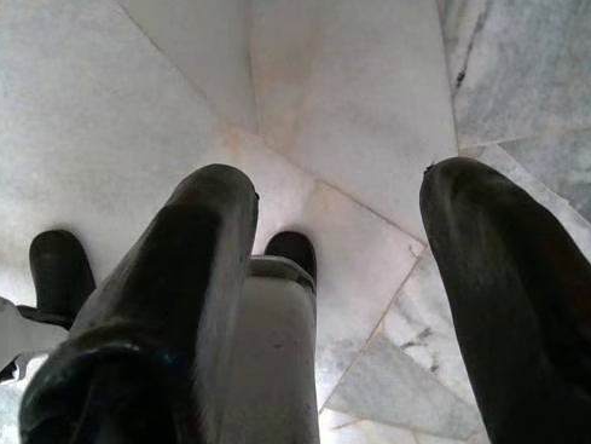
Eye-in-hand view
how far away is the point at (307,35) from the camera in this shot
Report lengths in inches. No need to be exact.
About 25 inches from the camera.

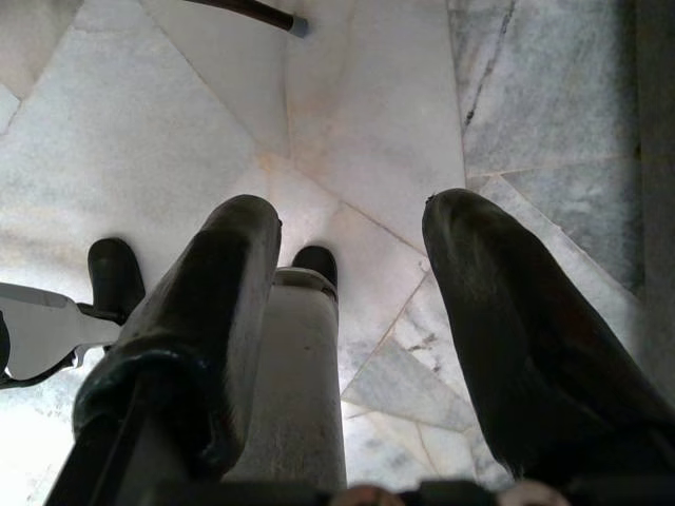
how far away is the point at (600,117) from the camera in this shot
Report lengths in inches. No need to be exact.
About 25 inches from the camera.

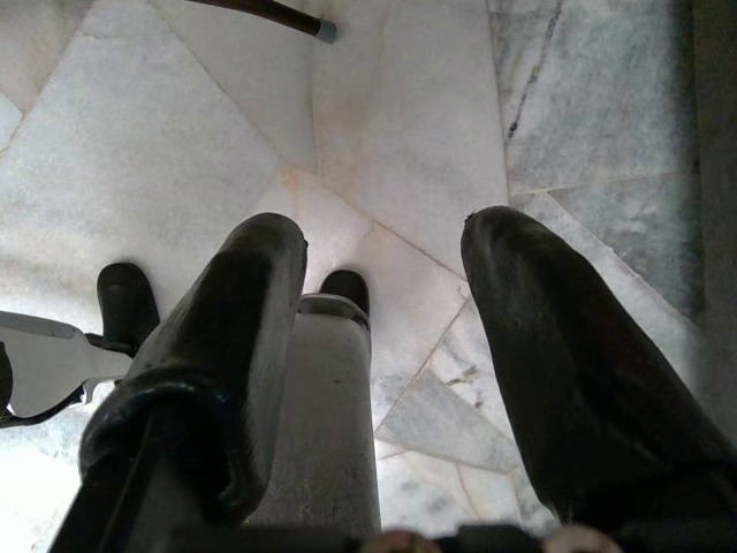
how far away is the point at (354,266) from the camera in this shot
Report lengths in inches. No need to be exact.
About 25 inches from the camera.

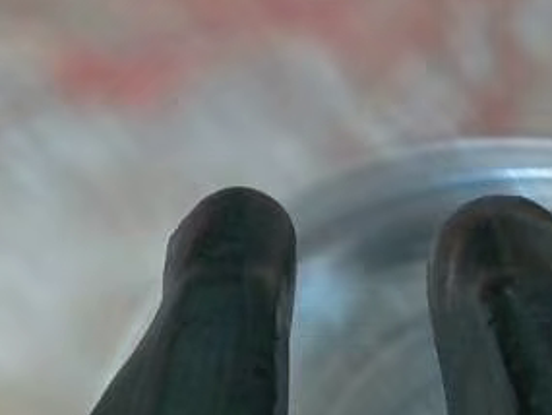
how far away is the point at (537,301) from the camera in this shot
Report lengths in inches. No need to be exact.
About 3 inches from the camera.

